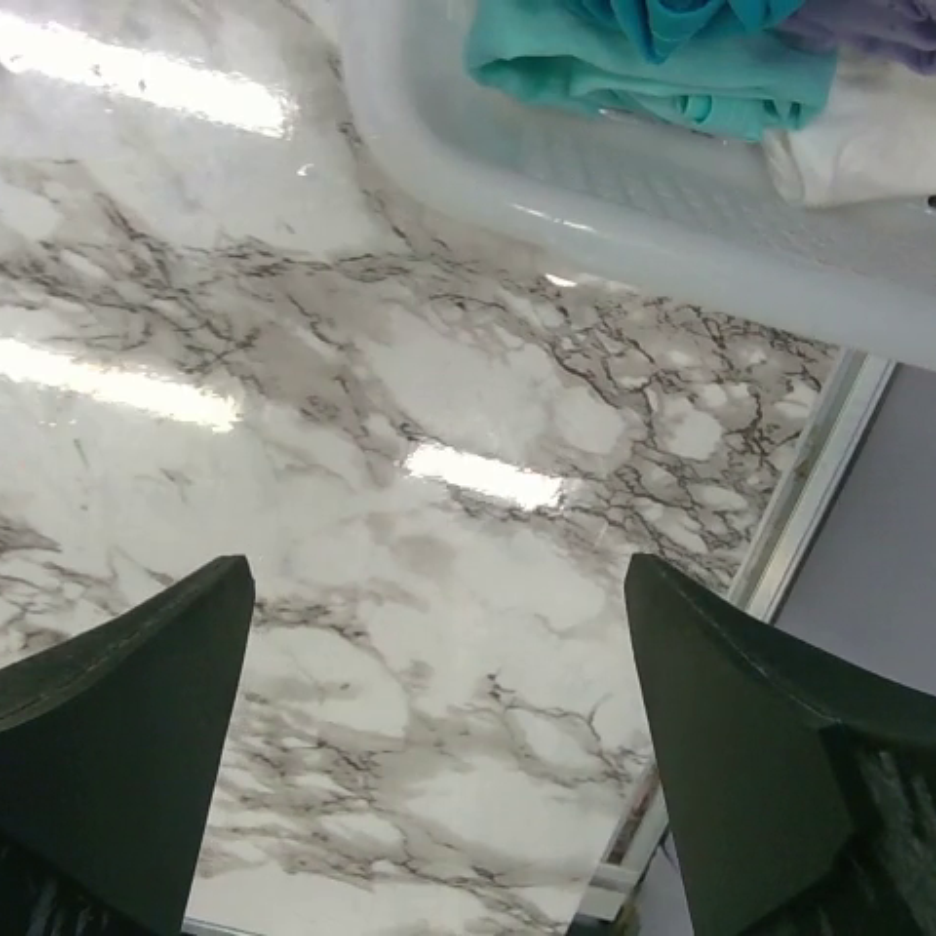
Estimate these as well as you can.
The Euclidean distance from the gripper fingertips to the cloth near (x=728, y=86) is 17.3cm.
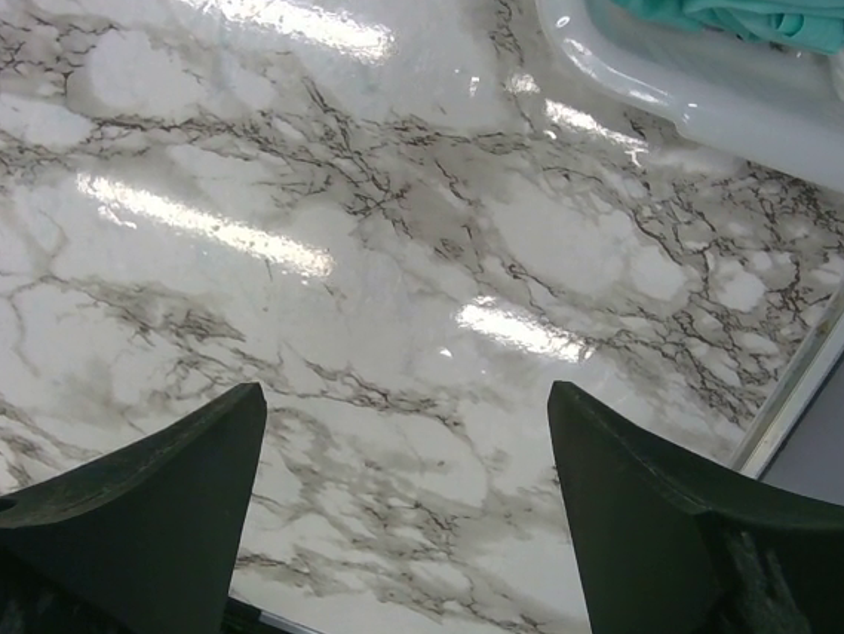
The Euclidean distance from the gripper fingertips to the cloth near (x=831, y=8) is 21.9cm.
